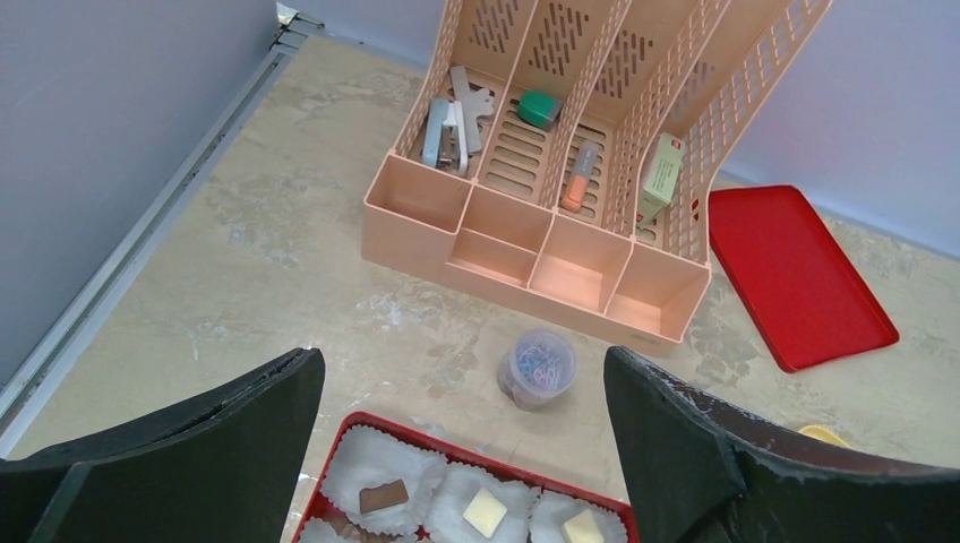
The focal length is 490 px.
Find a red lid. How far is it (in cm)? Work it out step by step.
Location: (797, 277)
Edges: (746, 188), (842, 357)
Size in pixels = sqrt((842 - 746)^2 + (357 - 188)^2) = 194 px
Physical size ≈ 25.0 cm
Depth = focal length * physical size / size in pixels = 490 * 25.0 / 194 = 63.1 cm
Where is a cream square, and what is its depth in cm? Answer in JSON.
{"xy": [485, 513], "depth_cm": 37.5}
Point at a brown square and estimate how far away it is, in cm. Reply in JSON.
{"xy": [383, 496], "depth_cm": 36.1}
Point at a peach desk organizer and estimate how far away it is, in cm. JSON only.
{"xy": [545, 242], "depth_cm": 45.2}
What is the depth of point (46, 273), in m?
0.399
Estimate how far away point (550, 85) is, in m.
0.630
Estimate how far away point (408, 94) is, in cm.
61.3
